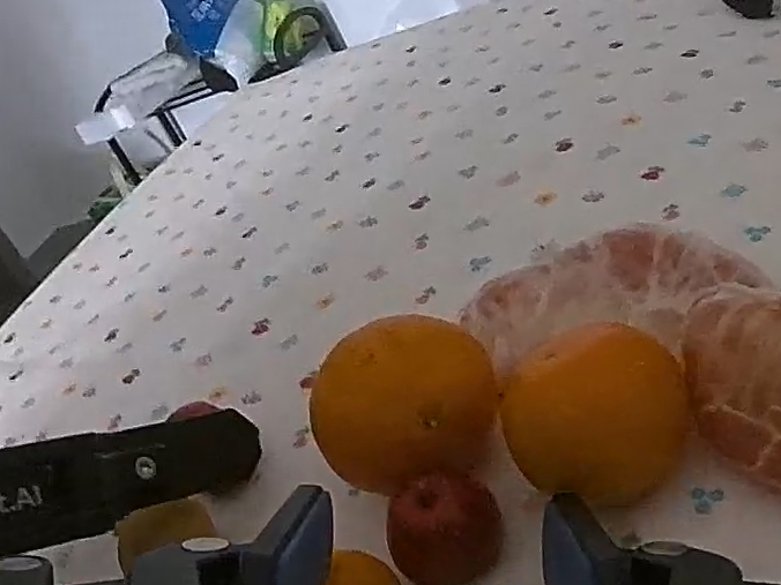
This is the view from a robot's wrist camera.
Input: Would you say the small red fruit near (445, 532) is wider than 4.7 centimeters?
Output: nope
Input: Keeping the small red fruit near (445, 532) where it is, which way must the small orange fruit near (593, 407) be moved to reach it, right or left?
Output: left
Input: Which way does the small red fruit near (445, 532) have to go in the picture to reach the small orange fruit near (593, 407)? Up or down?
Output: up
